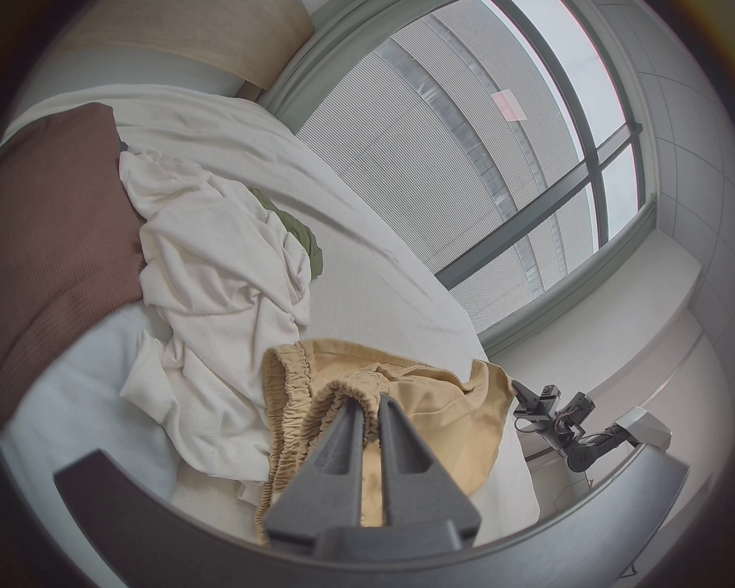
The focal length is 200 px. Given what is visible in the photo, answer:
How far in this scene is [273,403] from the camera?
116 mm

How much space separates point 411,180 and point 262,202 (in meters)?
1.03

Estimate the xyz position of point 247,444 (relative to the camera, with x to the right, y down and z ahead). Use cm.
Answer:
(-7.6, 9.6, 9.5)

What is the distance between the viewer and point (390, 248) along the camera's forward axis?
2.314ft

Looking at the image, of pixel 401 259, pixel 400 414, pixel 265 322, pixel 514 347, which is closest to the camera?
pixel 400 414

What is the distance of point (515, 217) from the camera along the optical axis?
115.1cm

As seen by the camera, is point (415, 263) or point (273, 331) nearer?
point (273, 331)

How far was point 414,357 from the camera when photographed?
1.241ft

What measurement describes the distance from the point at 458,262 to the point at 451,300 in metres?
0.33

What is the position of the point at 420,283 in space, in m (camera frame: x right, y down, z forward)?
(0.205, -0.040, 0.741)

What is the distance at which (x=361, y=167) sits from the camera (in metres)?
0.98

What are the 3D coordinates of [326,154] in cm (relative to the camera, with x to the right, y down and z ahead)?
(-21.6, -75.7, 91.8)

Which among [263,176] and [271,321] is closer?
[271,321]

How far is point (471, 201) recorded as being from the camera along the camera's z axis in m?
1.12

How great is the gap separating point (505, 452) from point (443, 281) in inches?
44.21

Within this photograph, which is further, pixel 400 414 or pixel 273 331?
pixel 273 331

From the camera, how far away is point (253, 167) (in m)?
0.32

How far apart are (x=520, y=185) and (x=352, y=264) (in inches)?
56.20

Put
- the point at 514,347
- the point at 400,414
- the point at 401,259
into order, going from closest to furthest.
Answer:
the point at 400,414
the point at 401,259
the point at 514,347

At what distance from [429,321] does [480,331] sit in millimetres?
1467

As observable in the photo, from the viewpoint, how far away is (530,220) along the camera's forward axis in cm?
105.7

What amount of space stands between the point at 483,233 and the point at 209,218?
1.54 m

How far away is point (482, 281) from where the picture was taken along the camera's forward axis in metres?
1.41
